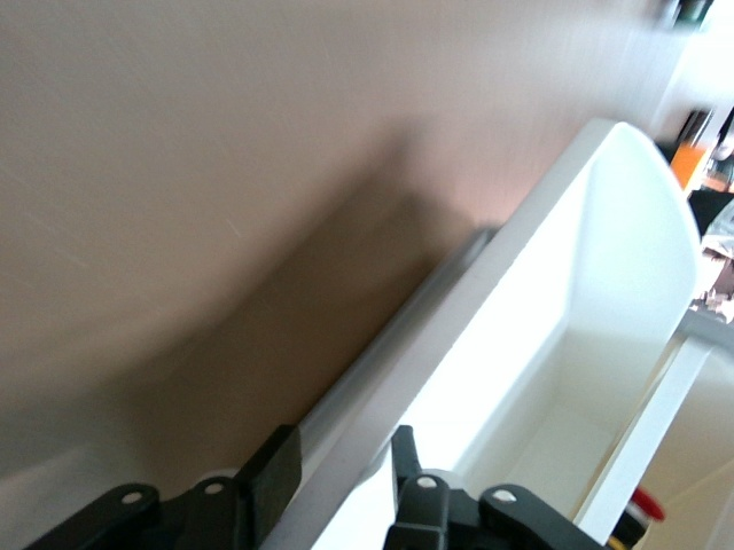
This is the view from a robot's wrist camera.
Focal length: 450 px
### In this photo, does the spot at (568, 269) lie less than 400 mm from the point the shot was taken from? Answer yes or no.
Yes.

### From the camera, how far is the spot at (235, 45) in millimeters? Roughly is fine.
136 mm.

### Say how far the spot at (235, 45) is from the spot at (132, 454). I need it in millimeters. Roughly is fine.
160 mm.

